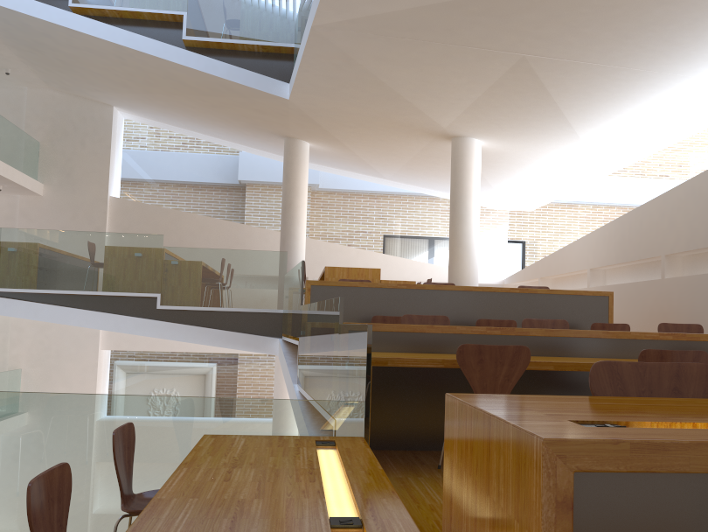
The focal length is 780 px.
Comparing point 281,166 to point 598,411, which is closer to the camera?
point 598,411

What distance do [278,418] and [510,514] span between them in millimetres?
2577

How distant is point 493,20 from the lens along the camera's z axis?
6.63 m

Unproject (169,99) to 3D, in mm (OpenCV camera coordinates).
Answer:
(-2965, -2676, 12576)

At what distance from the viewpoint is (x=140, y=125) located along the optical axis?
49.1 feet

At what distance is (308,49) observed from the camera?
801cm

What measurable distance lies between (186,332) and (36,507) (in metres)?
8.10

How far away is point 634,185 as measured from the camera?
9562 mm

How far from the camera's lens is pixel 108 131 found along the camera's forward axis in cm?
1455

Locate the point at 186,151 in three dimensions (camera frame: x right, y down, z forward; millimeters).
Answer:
(-3202, -2187, 14991)

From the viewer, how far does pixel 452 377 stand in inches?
192

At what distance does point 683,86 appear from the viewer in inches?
301

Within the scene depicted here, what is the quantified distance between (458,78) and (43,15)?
5.69 metres

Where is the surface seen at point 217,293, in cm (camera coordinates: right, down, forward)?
(-178, 36, 1018)

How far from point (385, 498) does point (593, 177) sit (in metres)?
9.35

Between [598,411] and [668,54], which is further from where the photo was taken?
[668,54]

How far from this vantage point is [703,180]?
7.67 meters

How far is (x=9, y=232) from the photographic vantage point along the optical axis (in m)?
10.0

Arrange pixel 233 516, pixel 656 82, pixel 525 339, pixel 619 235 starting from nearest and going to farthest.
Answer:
1. pixel 233 516
2. pixel 525 339
3. pixel 656 82
4. pixel 619 235

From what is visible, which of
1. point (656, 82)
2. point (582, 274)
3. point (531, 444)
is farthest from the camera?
point (582, 274)

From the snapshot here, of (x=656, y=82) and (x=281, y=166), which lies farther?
(x=281, y=166)

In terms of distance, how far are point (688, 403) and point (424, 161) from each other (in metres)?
11.2

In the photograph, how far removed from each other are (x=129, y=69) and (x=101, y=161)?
348cm
